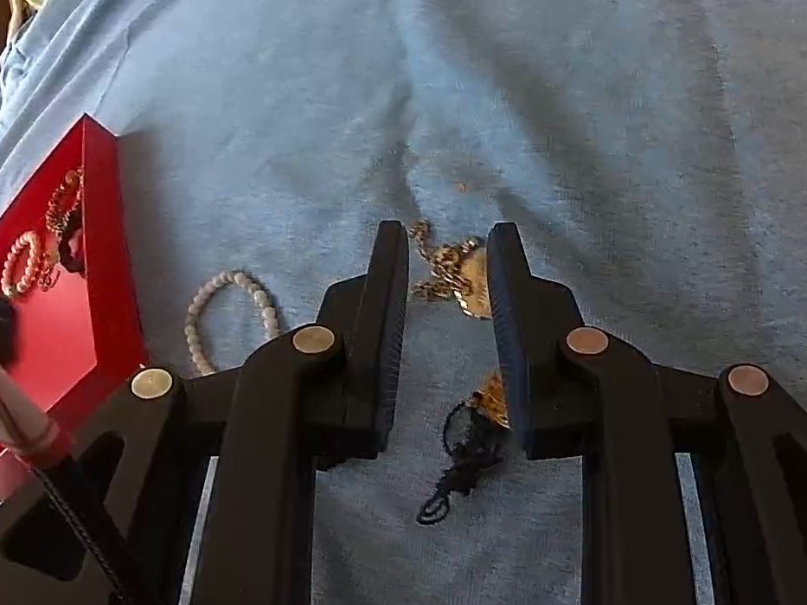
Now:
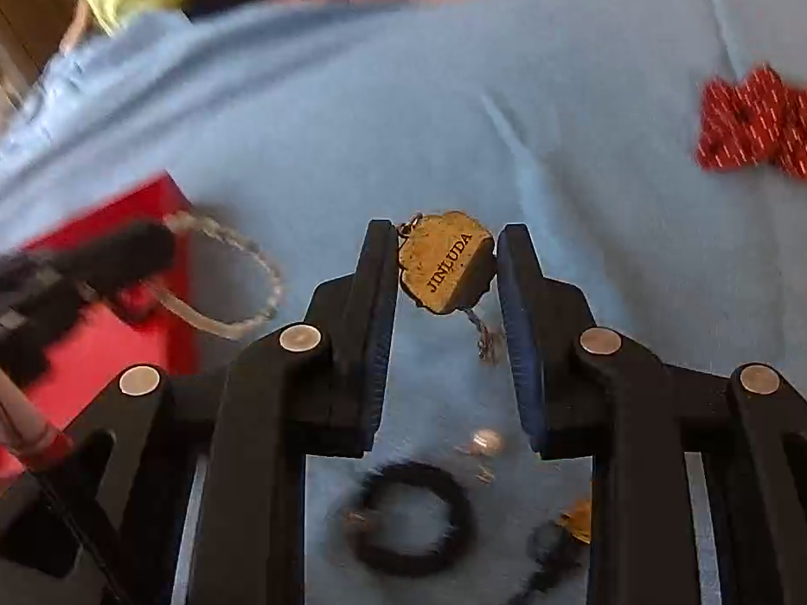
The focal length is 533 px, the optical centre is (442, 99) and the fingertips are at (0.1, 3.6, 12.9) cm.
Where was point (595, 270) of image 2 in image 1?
[489, 90]
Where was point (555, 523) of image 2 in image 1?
[466, 405]
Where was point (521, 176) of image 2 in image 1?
[404, 9]
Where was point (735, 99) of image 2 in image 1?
out of view
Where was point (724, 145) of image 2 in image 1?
out of view
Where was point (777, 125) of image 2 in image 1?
out of view
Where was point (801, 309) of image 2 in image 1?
[746, 89]
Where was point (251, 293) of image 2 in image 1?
[171, 209]
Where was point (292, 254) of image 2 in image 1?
[205, 157]
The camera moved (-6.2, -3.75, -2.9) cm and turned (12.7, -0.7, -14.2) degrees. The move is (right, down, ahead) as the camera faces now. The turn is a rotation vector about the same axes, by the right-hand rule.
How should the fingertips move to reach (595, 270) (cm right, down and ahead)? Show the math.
In image 1: (489, 90)
Lens distortion: too large to triangulate
Depth ≈ 25.7 cm
Right of the camera ≈ 7.9 cm
Down from the camera ≈ 8.8 cm
Offset = (right, down, depth) − fingertips = (7.9, 8.8, 25.7) − (0.1, 3.6, 12.9) = (7.8, 5.2, 12.8) cm
Between the fingers? no
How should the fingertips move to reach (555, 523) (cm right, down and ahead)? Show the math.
In image 1: (466, 405)
Lens distortion: too large to triangulate
Depth ≈ 15.9 cm
Right of the camera ≈ 4.5 cm
Down from the camera ≈ 16.9 cm
Offset = (right, down, depth) − fingertips = (4.5, 16.9, 15.9) − (0.1, 3.6, 12.9) = (4.4, 13.3, 3.0) cm
Between the fingers? no
